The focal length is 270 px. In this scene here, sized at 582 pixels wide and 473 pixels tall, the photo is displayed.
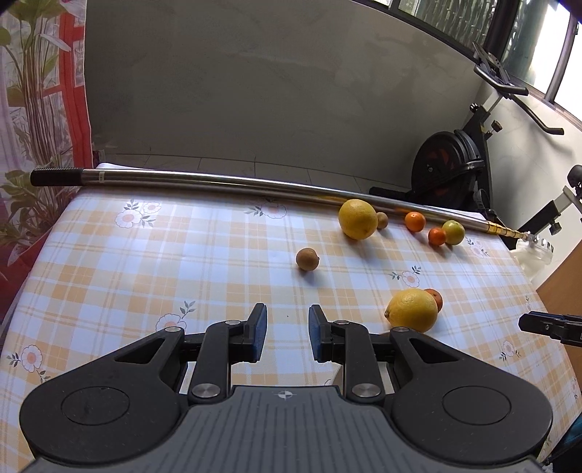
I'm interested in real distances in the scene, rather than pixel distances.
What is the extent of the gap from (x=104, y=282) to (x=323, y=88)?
1.295 m

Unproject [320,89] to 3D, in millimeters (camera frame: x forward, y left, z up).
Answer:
(1185, -168, 775)

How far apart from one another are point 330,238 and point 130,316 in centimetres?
28.3

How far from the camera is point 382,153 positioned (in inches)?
58.08

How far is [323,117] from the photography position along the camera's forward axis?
129.9 centimetres

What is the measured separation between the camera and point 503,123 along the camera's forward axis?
1.002m

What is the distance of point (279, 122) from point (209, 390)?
1.412 m

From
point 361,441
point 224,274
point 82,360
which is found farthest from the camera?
point 224,274

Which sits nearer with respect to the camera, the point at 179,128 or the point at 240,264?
the point at 240,264

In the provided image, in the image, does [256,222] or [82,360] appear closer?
[82,360]

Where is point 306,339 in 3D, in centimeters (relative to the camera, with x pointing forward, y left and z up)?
(27.3, -2.1, -9.8)

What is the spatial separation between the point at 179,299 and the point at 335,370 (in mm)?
178

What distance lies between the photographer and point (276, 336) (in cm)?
26.9

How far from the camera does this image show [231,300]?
286 millimetres

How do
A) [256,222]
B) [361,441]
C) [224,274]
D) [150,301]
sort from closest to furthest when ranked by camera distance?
[361,441]
[150,301]
[224,274]
[256,222]

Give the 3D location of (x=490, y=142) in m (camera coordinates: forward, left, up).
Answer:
(1.107, -1.118, 0.571)

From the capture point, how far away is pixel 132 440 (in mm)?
38

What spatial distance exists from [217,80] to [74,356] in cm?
128.5

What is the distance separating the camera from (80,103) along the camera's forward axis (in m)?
0.548

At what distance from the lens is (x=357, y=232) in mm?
379

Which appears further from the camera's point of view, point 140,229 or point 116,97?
point 116,97

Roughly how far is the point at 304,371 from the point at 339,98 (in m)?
1.334

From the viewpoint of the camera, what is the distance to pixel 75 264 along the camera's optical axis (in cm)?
25.9
